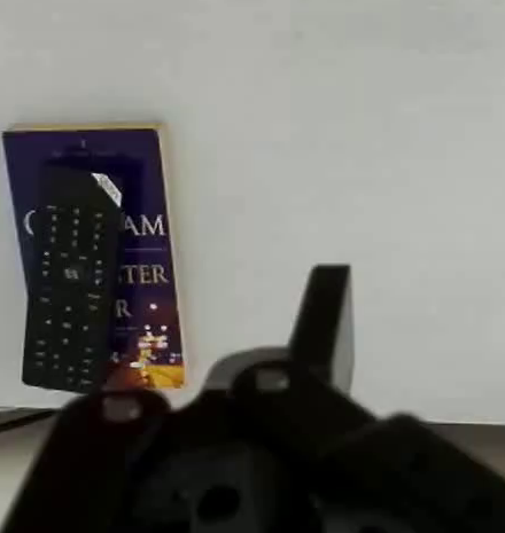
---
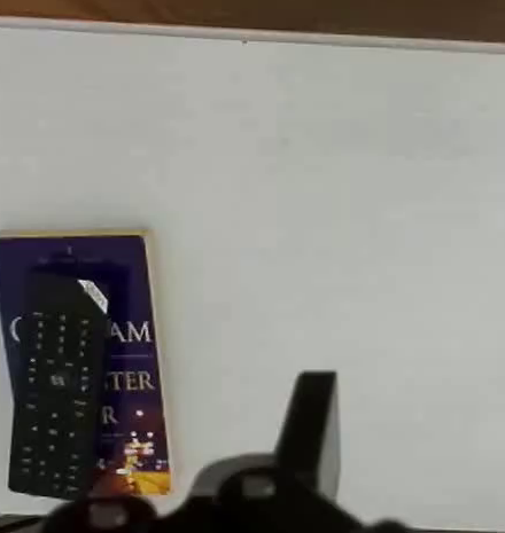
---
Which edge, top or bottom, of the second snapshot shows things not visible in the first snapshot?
Top.

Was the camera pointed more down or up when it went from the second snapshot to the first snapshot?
Down.

